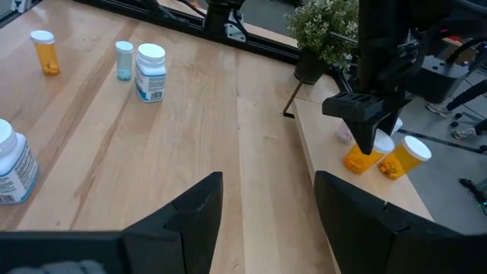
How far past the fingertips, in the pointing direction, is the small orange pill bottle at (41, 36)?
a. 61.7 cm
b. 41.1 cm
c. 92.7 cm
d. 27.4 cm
d
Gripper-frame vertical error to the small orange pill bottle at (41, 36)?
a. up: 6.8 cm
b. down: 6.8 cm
a
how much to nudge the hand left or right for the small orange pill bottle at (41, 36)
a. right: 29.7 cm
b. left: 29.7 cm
b
